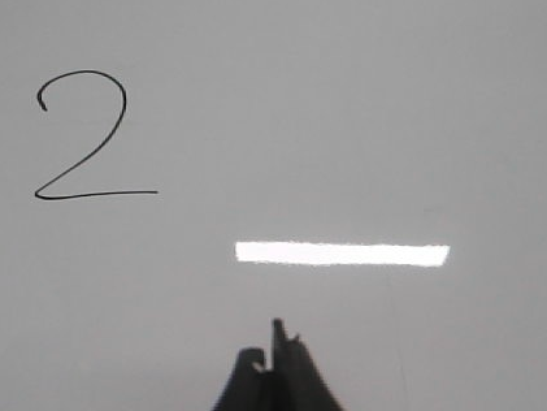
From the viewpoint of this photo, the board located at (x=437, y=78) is 38.2 cm away.
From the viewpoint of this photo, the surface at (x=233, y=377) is 9.7 cm away.
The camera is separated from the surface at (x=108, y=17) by 39.4 cm.
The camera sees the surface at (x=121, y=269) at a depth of 37.1 cm.
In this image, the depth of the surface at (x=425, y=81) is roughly 38.2 cm.
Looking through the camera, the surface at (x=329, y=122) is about 38.0 cm away.
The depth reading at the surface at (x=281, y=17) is 39.0 cm.
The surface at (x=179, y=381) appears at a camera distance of 36.1 cm.
